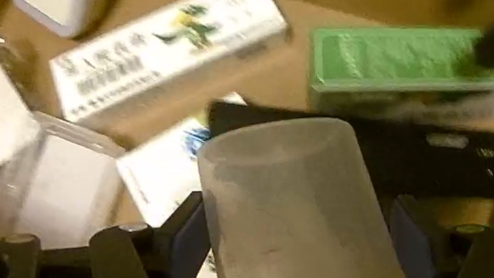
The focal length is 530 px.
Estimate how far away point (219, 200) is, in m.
0.135
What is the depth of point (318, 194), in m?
0.136
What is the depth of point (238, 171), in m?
0.139
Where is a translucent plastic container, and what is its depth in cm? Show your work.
Position in the image: (309, 274)
Edge pixels: (215, 258), (386, 227)
Apparent size = √((386 - 215)² + (258 - 227)²) = 174 px
Actual size ≈ 4.5 cm
Distance from the camera = focal length × actual size / apparent size = 530 × 4.5 / 174 = 13.7 cm
